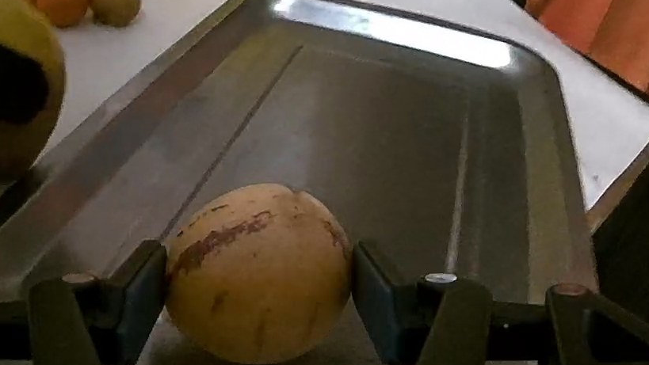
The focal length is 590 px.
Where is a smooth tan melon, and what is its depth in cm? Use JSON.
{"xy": [257, 271], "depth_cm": 12.4}
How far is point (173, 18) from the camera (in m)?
0.347
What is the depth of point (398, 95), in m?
0.305
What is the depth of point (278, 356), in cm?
12.9
